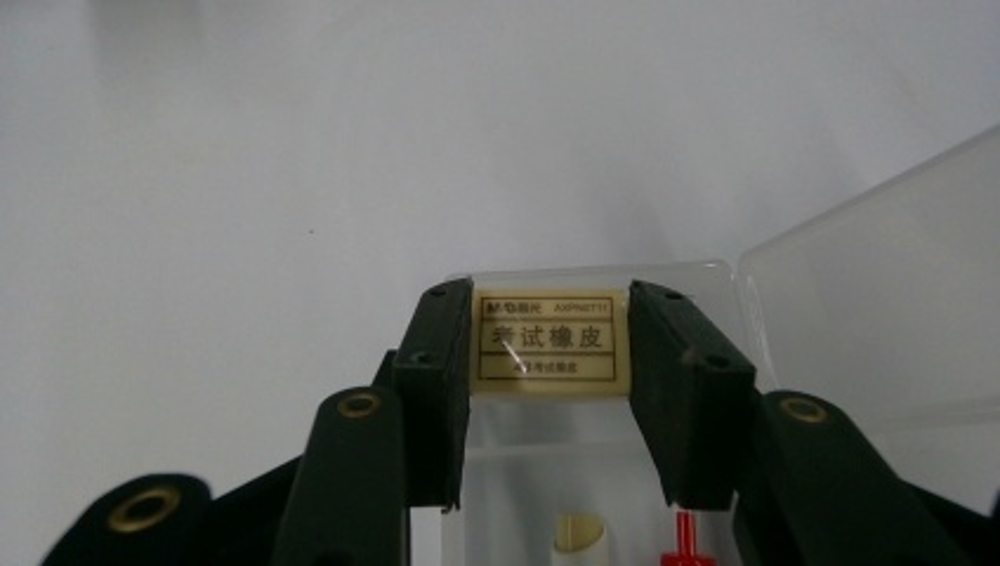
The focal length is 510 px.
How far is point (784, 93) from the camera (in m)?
0.170
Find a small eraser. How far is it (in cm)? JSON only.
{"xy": [550, 333], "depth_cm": 8.7}
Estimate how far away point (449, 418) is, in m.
0.070
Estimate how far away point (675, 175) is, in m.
0.160
